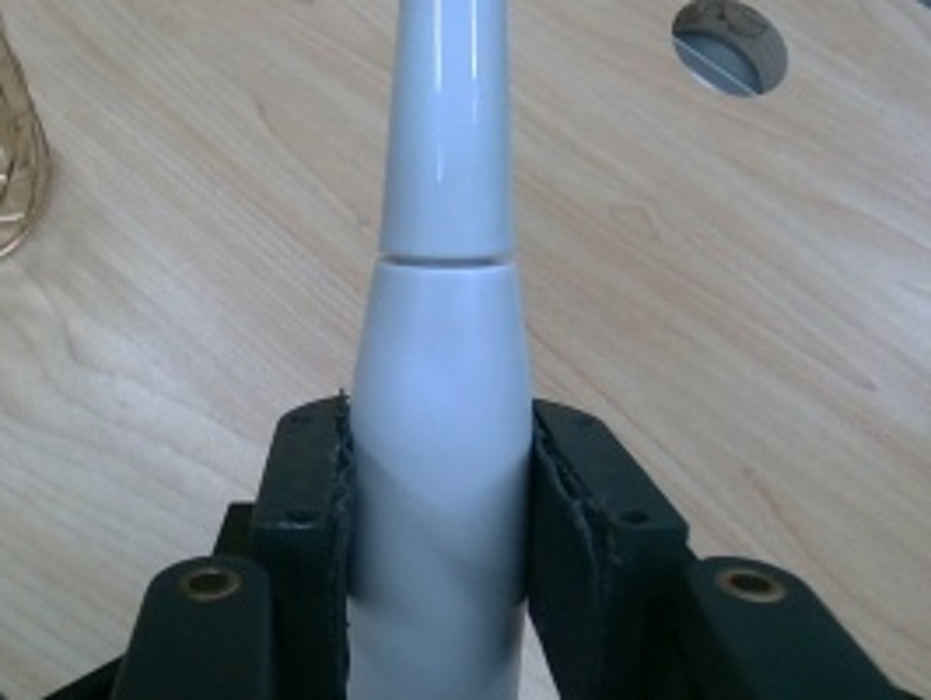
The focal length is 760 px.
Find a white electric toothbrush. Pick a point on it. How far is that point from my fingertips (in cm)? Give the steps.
Where the fingertips would meet: at (429, 456), depth ≈ 11.2 cm
White electric toothbrush: at (439, 404), depth ≈ 8.8 cm
Ahead = object depth − fingertip depth = 8.8 − 11.2 = -2.4 cm
Right of the fingertips ≈ -0.1 cm
Down from the fingertips ≈ -0.7 cm
Total distance = √(ahead² + right² + down²) = √((-2.4)² + (-0.1)² + (-0.7)²) = 2.5 cm
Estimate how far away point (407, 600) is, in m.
0.093
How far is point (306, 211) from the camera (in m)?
0.257
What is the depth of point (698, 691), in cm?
6.9
